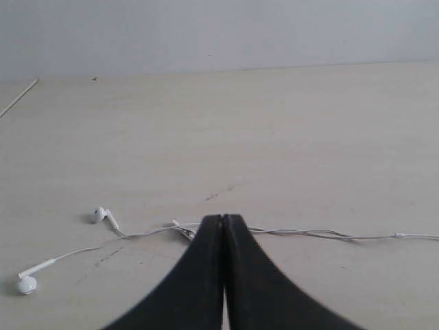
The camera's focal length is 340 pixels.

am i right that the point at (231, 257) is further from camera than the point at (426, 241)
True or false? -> false
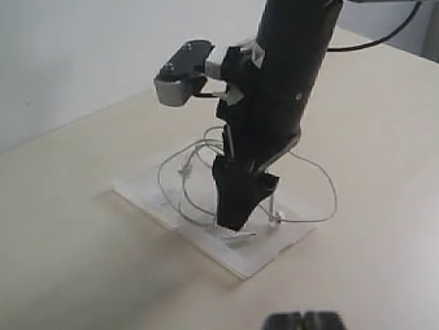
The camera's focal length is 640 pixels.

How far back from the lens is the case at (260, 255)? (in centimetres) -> 58.6
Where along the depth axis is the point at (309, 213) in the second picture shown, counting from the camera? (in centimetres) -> 64.0
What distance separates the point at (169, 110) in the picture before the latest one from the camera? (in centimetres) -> 54.9
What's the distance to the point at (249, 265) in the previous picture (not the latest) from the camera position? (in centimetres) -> 8.2
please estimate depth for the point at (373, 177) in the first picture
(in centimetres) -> 39.3
